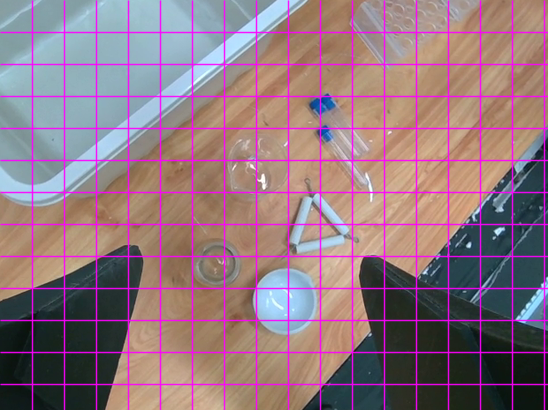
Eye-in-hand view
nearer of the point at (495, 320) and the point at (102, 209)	The point at (495, 320).
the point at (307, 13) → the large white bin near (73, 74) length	10.9 inches.
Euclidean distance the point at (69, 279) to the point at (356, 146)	15.0 inches.
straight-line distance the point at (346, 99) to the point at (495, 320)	15.6 inches.
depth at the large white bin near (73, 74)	15.4 inches.
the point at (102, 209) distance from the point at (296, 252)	8.1 inches.
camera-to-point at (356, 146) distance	17.4 inches.
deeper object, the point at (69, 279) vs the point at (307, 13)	The point at (307, 13).
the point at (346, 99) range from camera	17.8 inches.
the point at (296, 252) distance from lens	16.1 inches.
